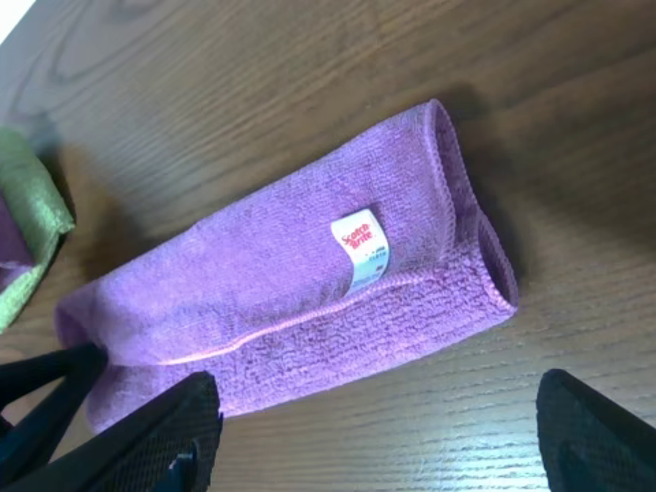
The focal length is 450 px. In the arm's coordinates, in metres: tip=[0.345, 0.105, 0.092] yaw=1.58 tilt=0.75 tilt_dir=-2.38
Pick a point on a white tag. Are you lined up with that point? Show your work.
White tag: pixel (358, 233)
Spot straight below the gripper: (505, 350)
Offset right in the picture ≈ -0.055 m
Offset up in the picture ≈ 0.048 m
Picture right, in the arm's axes = (cos(yaw), sin(yaw)) = (cos(1.58), sin(1.58)) = (-0.009, 1.000)
Picture up, in the arm's axes = (-sin(yaw), cos(yaw)) = (-1.000, -0.009)
Move = offset right * picture right + offset up * picture up = -0.055 * (-0.009, 1.000) + 0.048 * (-1.000, -0.009) = (-0.048, -0.055) m
Target = tip + move = (0.345, 0.105) + (-0.048, -0.055) = (0.297, 0.050) m
Distance to move = sqrt((-0.048)^2 + (-0.055)^2) = 0.073 m
Lined up (within 0.02 m)? 0.073 >= 0.02, so no
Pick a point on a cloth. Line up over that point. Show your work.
Cloth: pixel (228, 305)
Spot straight below the gripper: (505, 350)
Offset right in the picture ≈ -0.138 m
Offset up in the picture ≈ 0.014 m
Picture right, in the arm's axes = (cos(yaw), sin(yaw)) = (cos(1.58), sin(1.58)) = (-0.009, 1.000)
Picture up, in the arm's axes = (-sin(yaw), cos(yaw)) = (-1.000, -0.009)
Move = offset right * picture right + offset up * picture up = -0.138 * (-0.009, 1.000) + 0.014 * (-1.000, -0.009) = (-0.013, -0.138) m
Target = tip + move = (0.345, 0.105) + (-0.013, -0.138) = (0.332, -0.033) m
Distance to move = sqrt((-0.013)^2 + (-0.138)^2) = 0.139 m
Lined up before moving (within 0.02 m)? 0.139 >= 0.02, so no
